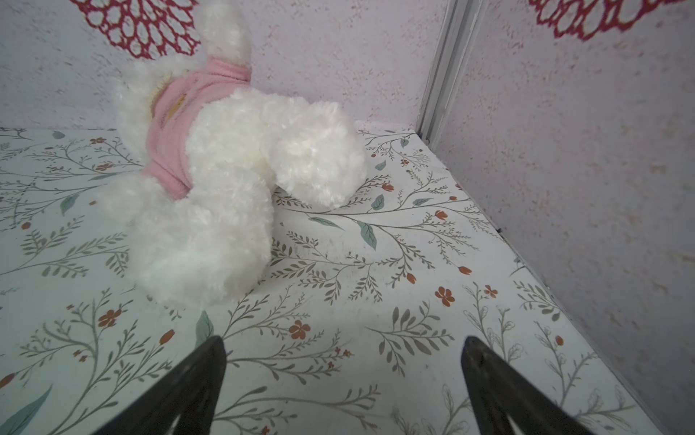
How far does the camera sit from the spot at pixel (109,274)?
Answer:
0.206 metres.
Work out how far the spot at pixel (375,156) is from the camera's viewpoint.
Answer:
Around 0.384 metres.
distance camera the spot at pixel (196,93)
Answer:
The depth is 0.248 metres.
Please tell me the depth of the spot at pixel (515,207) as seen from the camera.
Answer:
Roughly 0.327 metres from the viewpoint.
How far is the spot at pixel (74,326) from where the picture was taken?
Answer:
About 0.175 metres from the camera.
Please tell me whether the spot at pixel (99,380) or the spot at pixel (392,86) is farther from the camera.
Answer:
The spot at pixel (392,86) lies farther out.
